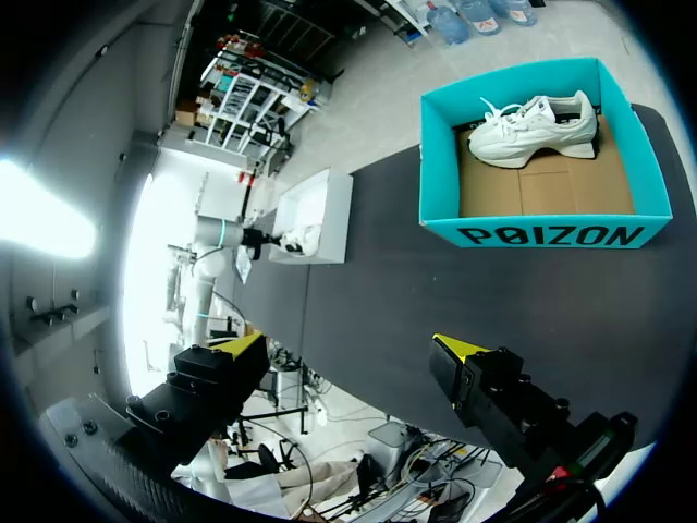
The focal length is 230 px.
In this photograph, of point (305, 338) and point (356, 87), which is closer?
point (305, 338)

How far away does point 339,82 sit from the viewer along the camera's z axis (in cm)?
271.2

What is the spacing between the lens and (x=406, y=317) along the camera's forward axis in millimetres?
506

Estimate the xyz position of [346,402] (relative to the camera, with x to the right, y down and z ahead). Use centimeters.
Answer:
(-3.1, 118.6, 161.5)

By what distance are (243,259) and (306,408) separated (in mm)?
1607

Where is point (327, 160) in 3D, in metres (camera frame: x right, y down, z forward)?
(-0.269, -1.106, 2.486)

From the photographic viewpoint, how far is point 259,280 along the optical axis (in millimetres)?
1257

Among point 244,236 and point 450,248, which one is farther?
point 244,236

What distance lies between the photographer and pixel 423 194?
345 millimetres

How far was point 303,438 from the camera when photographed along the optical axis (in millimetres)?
1949

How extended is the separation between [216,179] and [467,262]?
17.228 ft

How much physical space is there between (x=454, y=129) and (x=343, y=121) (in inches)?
93.06

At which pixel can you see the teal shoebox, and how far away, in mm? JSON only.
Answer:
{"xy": [543, 231], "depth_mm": 233}

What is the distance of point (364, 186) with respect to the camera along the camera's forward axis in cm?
69.4

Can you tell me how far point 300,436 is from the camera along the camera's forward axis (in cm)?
199.8

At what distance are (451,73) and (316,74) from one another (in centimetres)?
236.7

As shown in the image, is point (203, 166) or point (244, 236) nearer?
point (244, 236)

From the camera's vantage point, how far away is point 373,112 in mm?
2001
